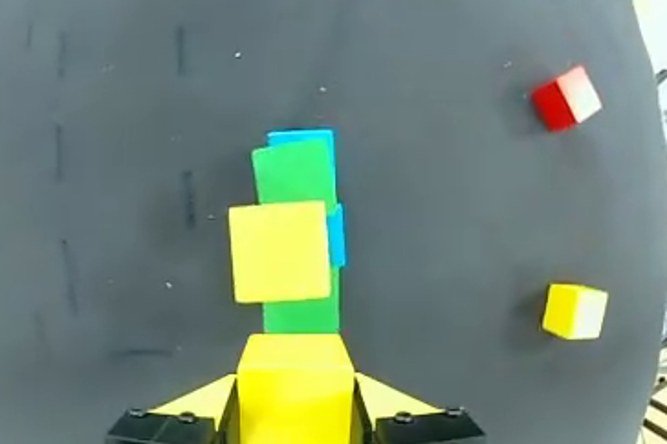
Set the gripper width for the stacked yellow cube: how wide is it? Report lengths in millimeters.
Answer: 30
